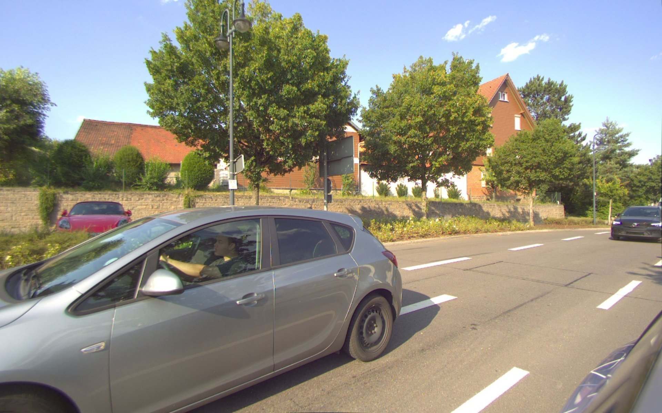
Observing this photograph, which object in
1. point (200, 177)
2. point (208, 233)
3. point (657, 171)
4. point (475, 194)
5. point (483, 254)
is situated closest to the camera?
point (208, 233)

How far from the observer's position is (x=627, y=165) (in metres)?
38.0

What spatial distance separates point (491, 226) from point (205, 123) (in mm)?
15466

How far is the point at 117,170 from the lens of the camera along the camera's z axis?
20133 mm

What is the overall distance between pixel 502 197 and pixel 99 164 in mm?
34554

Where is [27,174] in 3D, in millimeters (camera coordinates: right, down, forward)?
(-16632, -1507, 19011)

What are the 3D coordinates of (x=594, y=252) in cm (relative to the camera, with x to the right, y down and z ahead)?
(863, 156, 1101)

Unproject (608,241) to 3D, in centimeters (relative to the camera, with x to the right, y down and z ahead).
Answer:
(1212, 161, 1473)

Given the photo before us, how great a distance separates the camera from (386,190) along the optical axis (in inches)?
1144

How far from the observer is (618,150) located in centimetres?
4006

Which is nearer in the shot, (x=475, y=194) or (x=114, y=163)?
(x=114, y=163)

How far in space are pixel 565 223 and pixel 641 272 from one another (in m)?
19.5

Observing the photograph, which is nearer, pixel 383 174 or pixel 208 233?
pixel 208 233

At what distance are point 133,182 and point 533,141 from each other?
24.7m

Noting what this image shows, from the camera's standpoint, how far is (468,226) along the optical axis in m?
18.3

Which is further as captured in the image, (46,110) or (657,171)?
(657,171)

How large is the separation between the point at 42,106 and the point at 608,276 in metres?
26.2

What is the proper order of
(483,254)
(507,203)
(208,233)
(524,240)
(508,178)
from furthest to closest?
1. (507,203)
2. (508,178)
3. (524,240)
4. (483,254)
5. (208,233)

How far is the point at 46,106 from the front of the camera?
19.2m

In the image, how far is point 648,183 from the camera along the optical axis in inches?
1507

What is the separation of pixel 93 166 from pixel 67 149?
1.61m

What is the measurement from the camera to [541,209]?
32.9 metres

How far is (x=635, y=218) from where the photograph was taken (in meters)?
15.3
